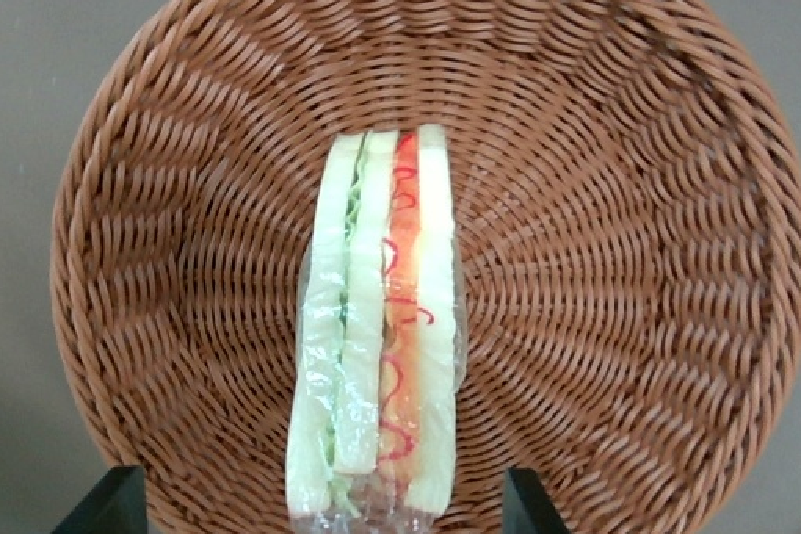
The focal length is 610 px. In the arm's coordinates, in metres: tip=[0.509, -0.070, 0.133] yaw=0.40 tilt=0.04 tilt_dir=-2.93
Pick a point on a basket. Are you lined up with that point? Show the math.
Basket: pixel (621, 212)
Where the gripper would land: (332, 463)
Offset right in the image ~ 0.116 m
Offset up in the image ~ 0.065 m
Image right, in the arm's axes = (cos(yaw), sin(yaw)) = (cos(0.40), sin(0.40)) = (0.921, 0.389)
Image up, in the arm's axes = (-sin(yaw), cos(yaw)) = (-0.389, 0.921)
Move = offset right * image right + offset up * image up = 0.116 * (0.921, 0.389) + 0.065 * (-0.389, 0.921) = (0.082, 0.105) m
Goal = tip + move = (0.509, -0.070) + (0.082, 0.105) = (0.591, 0.035) m
Distance to move = sqrt(0.082**2 + 0.105**2) = 0.133 m
Lined up (within 0.02 m)? 0.133 >= 0.02, so no
